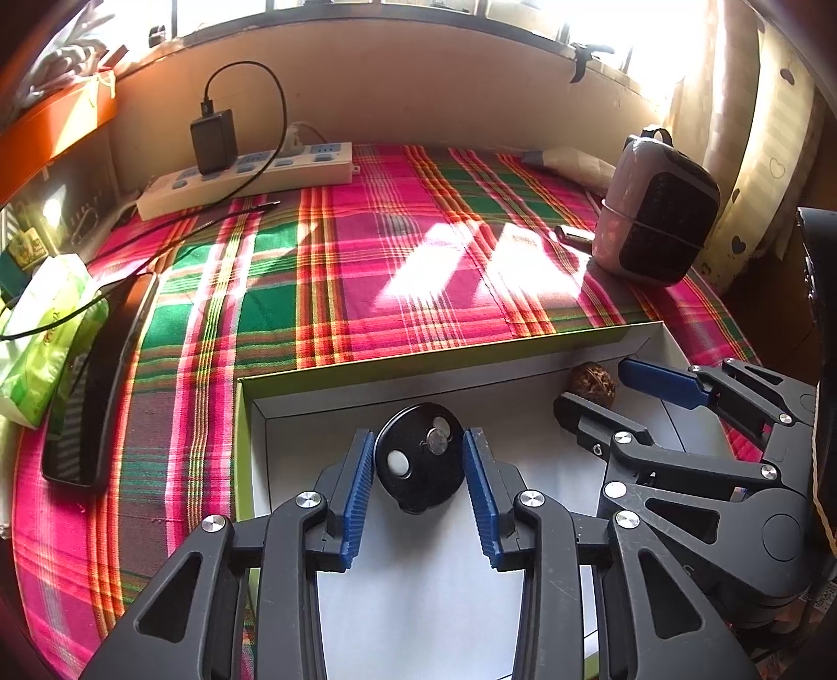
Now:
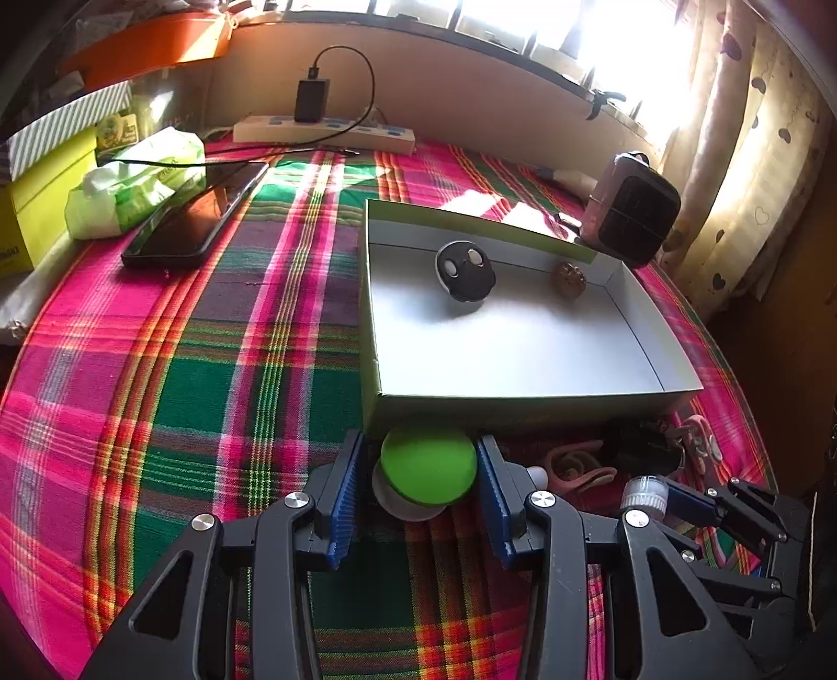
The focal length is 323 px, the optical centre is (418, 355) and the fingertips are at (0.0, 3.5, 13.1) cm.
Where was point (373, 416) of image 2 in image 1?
out of view
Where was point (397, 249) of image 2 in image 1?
[313, 419]
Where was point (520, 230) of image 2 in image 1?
[508, 340]
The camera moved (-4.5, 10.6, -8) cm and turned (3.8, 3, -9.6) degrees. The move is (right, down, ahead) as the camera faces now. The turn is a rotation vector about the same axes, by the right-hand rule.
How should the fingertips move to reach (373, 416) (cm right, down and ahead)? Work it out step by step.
Same point in image 1: out of view, so can't triangulate
Depth: about 11.2 cm
Right of the camera = (x - centre x) * depth / focal length = (373 - 418) * 11.2 / 323 = -1.6 cm
Down from the camera = (y - centre y) * depth / focal length = (416 - 355) * 11.2 / 323 = 2.1 cm
Offset = (right, down, depth) - fingertips = (-1.6, 2.1, 11.2) - (0.0, 3.5, 13.1) = (-1.6, -1.4, -1.9) cm
Between the fingers? maybe
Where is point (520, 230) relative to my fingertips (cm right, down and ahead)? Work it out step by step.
Same point in image 1: (508, 340)
Lens distortion: too large to triangulate
Depth: about 22.4 cm
Right of the camera: about 7.7 cm
Down from the camera: about -9.5 cm
Offset = (right, down, depth) - fingertips = (7.7, -9.5, 22.4) - (0.0, 3.5, 13.1) = (7.7, -13.0, 9.3) cm
Between the fingers? no
